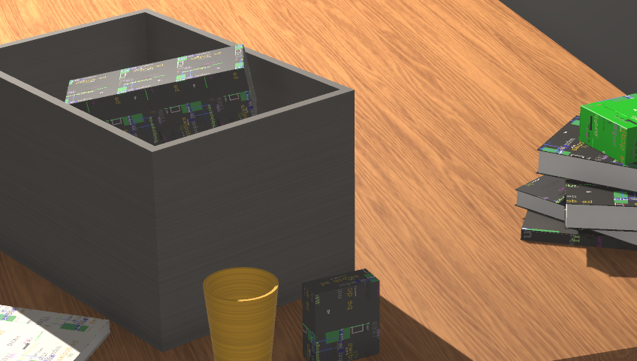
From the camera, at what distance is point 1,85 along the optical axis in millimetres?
1890

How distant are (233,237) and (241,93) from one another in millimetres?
162

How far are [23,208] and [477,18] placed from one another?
1.062 m

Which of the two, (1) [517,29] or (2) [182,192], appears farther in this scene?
(1) [517,29]

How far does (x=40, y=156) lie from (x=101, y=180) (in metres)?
0.116

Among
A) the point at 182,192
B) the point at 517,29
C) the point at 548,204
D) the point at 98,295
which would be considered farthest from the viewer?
the point at 517,29

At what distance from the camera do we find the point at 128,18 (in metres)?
2.081

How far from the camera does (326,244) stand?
188.2 centimetres

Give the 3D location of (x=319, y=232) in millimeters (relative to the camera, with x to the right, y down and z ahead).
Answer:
(1, 55, 1870)

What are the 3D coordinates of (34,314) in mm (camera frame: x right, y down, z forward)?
(-295, 140, 1819)

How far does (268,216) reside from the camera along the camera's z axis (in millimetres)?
1814

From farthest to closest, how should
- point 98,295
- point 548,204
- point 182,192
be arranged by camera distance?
1. point 548,204
2. point 98,295
3. point 182,192

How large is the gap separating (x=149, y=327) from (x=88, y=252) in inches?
4.64

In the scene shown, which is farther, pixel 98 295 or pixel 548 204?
pixel 548 204

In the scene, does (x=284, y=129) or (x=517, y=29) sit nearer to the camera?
(x=284, y=129)

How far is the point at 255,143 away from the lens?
177.2cm

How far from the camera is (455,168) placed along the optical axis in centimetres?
220.9

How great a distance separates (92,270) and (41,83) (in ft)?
0.955

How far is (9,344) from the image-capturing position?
176.1 centimetres

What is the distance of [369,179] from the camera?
2.179 metres

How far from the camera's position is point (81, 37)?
2.046 m

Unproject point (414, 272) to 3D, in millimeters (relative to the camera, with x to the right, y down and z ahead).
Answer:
(106, 102, 1936)

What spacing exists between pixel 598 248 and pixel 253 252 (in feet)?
1.389
